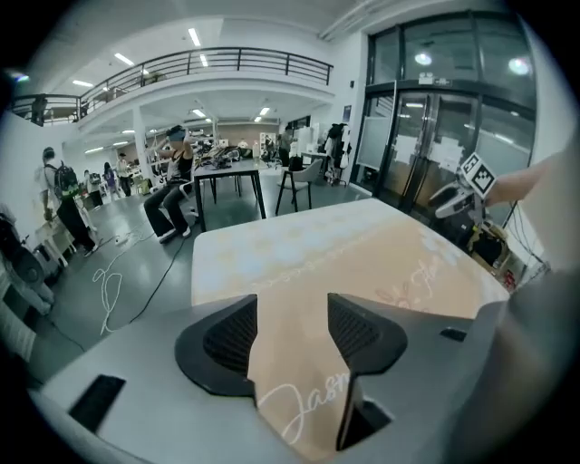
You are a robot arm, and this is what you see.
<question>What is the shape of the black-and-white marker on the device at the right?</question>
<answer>The marker is square.</answer>
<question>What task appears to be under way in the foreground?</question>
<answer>Handling a tablecloth or table with hand-held grippers, possibly.</answer>
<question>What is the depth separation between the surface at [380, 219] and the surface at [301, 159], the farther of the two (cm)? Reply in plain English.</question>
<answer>It's 281.0cm farther away.</answer>
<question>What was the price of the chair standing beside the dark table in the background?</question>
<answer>The price of the chair cannot be determined from the photo.</answer>
